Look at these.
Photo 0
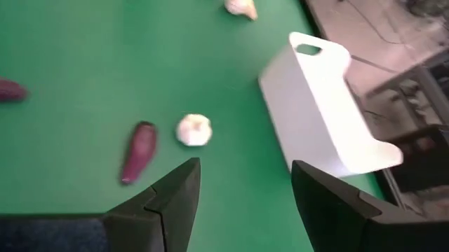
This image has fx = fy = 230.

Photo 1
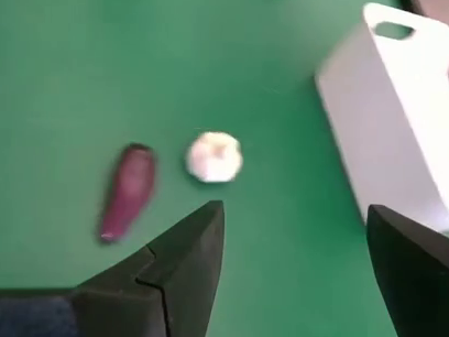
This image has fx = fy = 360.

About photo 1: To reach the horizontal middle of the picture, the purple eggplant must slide right.
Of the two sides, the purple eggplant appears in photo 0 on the left.
